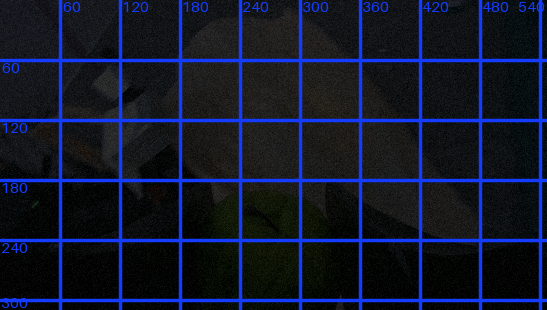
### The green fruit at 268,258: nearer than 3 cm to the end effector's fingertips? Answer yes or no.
no

